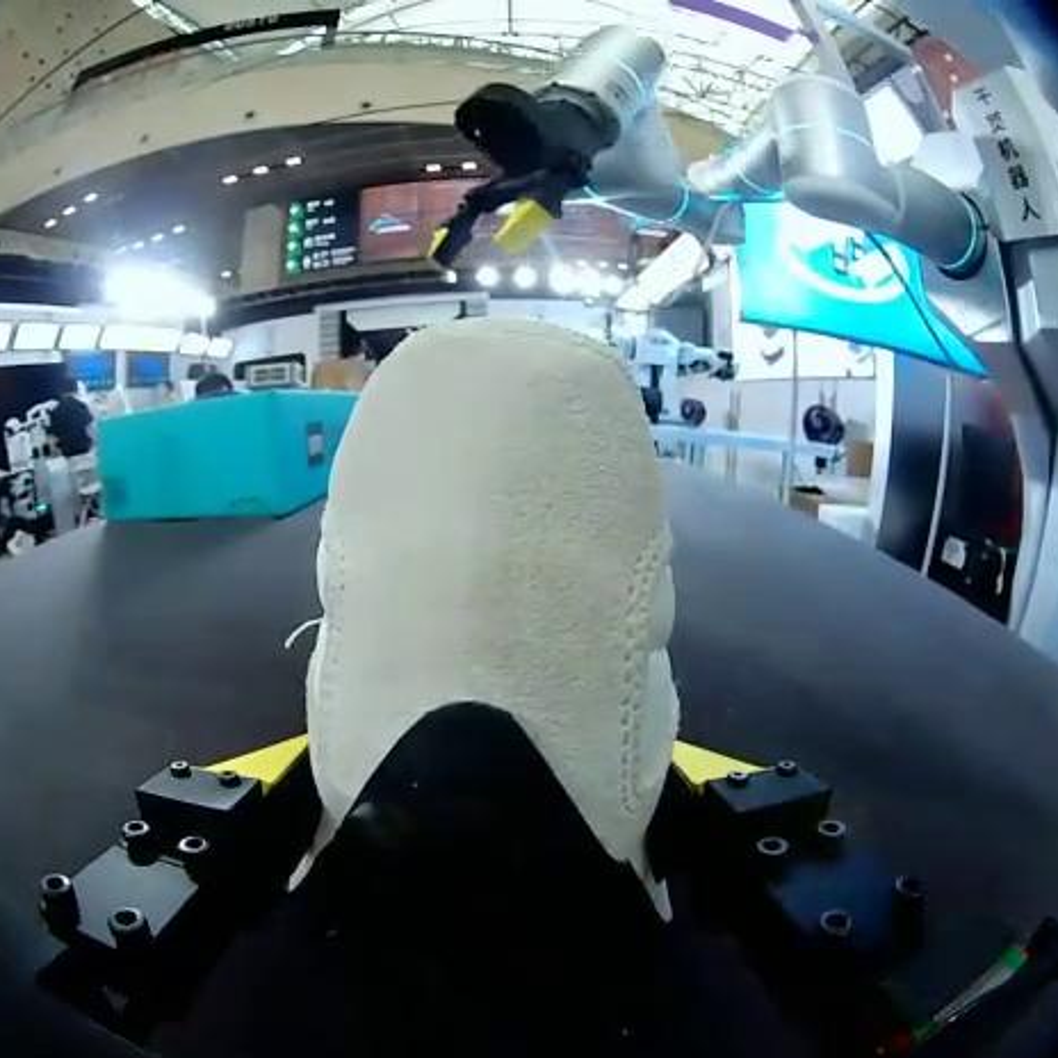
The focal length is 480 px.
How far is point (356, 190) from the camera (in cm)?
468.8
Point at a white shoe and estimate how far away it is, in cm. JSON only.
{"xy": [493, 552], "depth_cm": 7.7}
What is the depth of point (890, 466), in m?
1.385
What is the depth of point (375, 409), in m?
0.083
